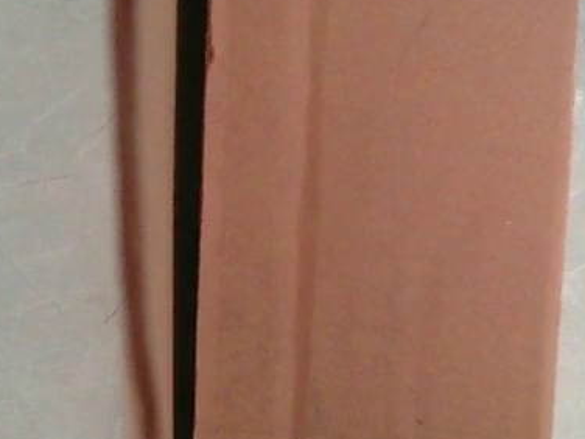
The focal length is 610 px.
- Less than 4 centimetres from the camera: is that where the paper box at (369, 263) is? True or false?
- False.
- How far away does the spot at pixel (504, 10) sit from the point where this was shot?
- 6.3 centimetres.
- i need the depth for the spot at pixel (403, 50)
- 6.3 centimetres.
